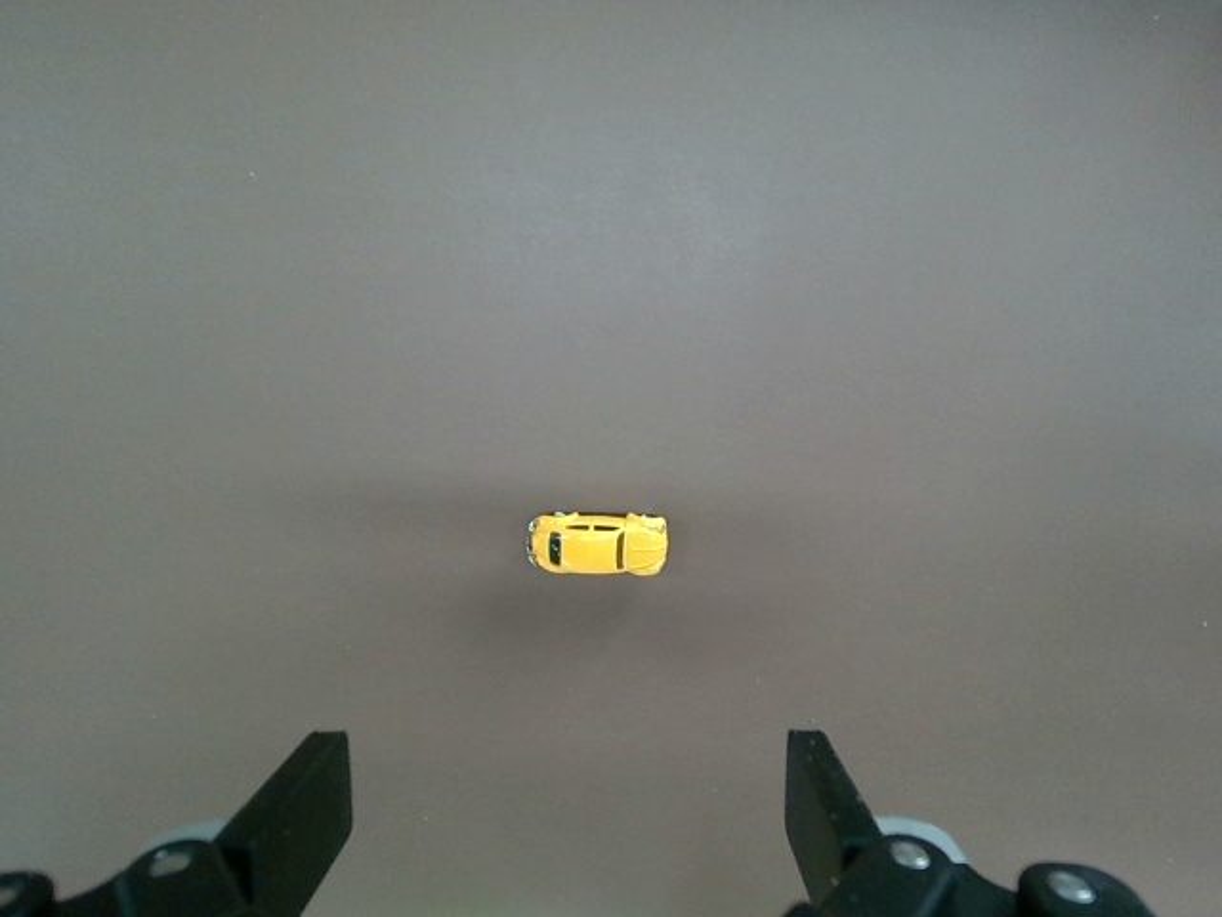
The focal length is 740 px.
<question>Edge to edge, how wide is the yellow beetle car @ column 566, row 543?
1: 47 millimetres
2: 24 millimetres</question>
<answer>1: 47 millimetres</answer>
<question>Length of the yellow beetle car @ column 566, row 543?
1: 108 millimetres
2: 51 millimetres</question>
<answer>1: 108 millimetres</answer>
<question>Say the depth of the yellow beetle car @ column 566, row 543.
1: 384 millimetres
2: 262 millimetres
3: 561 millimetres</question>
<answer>3: 561 millimetres</answer>
